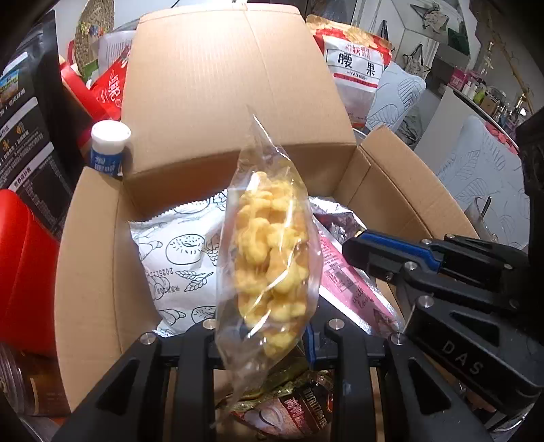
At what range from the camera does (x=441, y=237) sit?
135 millimetres

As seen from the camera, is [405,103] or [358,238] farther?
[405,103]

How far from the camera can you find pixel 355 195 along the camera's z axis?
231mm

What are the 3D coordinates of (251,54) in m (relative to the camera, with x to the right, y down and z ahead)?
(-0.020, -0.184, 0.162)

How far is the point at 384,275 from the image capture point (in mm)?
97

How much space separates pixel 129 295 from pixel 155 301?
0.79 inches

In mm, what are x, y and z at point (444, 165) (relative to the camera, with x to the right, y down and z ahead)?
(560, -208, 476)

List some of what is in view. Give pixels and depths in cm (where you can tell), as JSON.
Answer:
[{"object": "red rose", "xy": [343, 272], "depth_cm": 14.8}, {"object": "dark snack packet", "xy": [296, 408], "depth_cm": 9.4}, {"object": "white-capped tube", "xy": [109, 146], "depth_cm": 10.7}, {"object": "open cardboard box", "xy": [95, 272], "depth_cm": 8.4}, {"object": "red canister", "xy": [24, 265]}]

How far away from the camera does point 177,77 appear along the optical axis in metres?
0.142

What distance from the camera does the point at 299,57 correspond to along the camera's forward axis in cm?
17.8

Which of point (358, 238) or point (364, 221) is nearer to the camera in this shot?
point (358, 238)

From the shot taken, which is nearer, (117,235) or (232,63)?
(117,235)

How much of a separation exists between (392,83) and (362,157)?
0.446 metres

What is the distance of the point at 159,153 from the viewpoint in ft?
0.467

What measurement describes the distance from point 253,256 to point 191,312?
3.20 inches

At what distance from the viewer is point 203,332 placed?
0.073 meters

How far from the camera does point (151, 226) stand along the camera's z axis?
0.133m

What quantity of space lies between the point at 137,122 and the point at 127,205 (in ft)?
0.234
